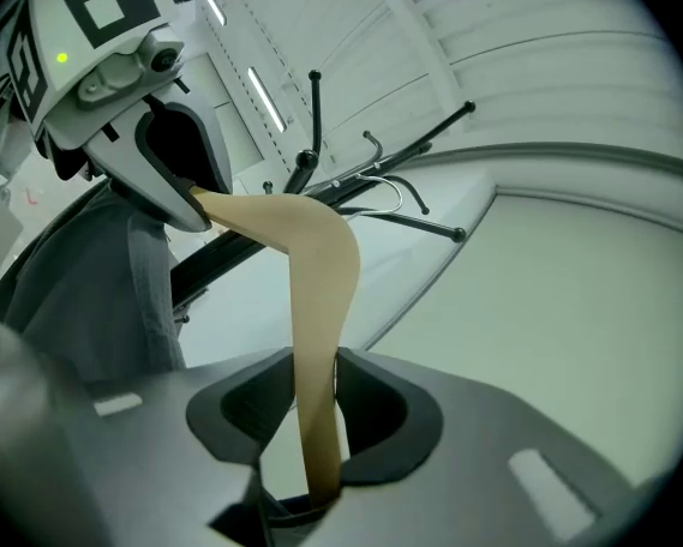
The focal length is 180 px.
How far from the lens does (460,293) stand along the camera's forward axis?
56.0 centimetres

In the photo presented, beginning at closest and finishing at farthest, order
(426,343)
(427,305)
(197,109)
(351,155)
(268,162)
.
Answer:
(197,109) < (426,343) < (427,305) < (351,155) < (268,162)

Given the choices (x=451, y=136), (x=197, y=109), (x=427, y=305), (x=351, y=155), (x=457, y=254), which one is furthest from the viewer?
(x=351, y=155)

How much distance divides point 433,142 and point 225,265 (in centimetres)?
160.3

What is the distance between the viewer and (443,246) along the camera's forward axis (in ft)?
2.163

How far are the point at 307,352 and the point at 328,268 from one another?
52 mm

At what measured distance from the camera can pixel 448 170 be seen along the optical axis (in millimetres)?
1033

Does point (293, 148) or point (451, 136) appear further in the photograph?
point (293, 148)

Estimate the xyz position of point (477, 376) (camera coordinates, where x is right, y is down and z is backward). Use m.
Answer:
(0.333, 0.252, -0.363)

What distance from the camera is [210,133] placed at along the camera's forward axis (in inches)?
3.74

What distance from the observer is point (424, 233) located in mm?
570

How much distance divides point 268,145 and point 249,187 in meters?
1.209

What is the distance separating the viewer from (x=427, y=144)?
36.6 centimetres

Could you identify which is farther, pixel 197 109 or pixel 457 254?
pixel 457 254

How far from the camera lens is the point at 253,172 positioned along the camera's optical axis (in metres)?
3.631

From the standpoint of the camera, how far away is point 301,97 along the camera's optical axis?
1934 millimetres

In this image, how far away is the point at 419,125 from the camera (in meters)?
1.265

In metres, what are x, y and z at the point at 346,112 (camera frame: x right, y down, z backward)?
(0.099, -1.902, -1.687)

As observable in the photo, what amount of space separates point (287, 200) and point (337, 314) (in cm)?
8.4

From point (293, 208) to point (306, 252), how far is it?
34 millimetres

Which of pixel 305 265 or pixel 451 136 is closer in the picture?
pixel 305 265

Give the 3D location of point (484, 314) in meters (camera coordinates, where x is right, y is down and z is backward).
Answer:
(0.425, 0.127, -0.468)

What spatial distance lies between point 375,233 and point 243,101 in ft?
17.025
